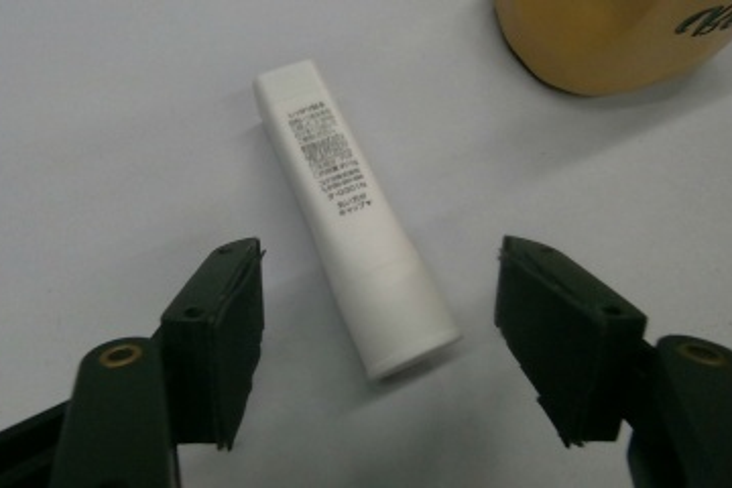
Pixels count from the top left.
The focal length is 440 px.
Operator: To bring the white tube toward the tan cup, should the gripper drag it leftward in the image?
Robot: No
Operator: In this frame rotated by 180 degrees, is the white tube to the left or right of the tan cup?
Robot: Right
